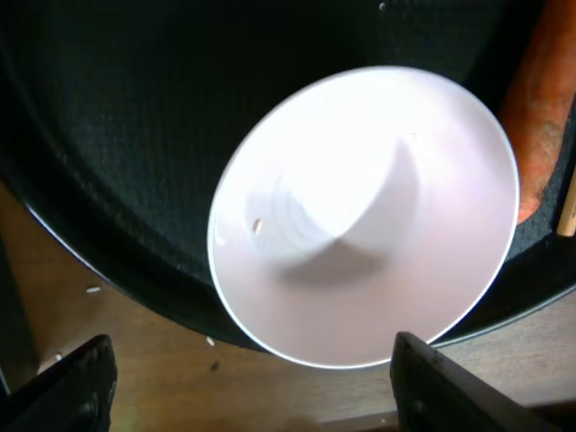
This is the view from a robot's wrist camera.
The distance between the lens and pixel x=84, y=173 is 6.4 inches.
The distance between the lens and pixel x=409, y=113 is 6.2 inches.
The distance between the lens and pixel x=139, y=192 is 6.8 inches.
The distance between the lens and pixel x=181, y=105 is 6.4 inches.
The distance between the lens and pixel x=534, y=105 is 6.8 inches.
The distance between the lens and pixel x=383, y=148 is 7.0 inches.
